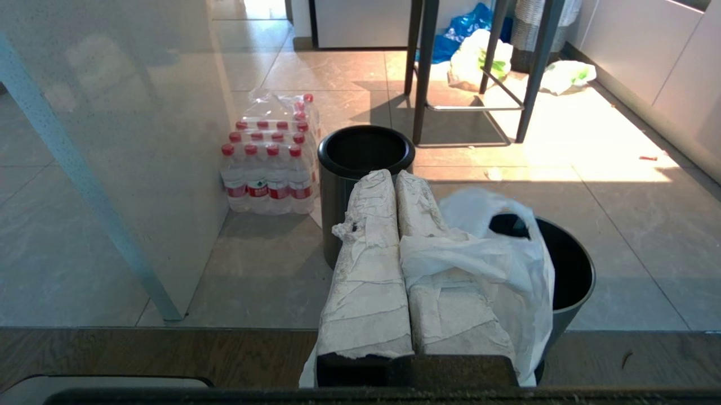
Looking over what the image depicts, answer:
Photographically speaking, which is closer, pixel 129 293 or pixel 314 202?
pixel 129 293

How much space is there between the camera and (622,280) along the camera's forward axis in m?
0.905

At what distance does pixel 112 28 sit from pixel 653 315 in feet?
4.058

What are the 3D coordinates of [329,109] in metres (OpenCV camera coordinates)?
(-0.137, -0.414, 1.575)

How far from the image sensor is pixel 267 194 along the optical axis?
1.035 meters

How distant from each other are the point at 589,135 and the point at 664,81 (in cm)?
31.3

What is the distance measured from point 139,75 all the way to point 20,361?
25.39 inches

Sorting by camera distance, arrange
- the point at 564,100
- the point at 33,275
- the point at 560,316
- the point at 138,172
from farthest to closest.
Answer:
the point at 564,100 > the point at 33,275 > the point at 138,172 > the point at 560,316

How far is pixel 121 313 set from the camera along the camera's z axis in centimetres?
84.2

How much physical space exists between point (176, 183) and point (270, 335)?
0.391 metres

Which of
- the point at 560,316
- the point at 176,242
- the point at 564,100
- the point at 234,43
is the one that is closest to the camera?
the point at 560,316

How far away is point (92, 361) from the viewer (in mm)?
759

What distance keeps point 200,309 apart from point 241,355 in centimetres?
16.3

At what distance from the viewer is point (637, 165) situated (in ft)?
4.167

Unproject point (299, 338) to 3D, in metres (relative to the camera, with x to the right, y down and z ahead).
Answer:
(-0.132, 0.289, 0.794)

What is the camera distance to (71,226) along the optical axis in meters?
1.057

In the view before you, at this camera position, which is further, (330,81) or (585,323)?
(330,81)

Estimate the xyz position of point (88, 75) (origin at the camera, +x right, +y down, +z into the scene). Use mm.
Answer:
(-413, -199, 551)

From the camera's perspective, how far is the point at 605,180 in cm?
120.2

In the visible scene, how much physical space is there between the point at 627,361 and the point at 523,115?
85.7cm

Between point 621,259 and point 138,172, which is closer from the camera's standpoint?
point 138,172

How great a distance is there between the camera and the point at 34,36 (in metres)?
0.463

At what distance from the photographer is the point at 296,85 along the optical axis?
5.810 feet
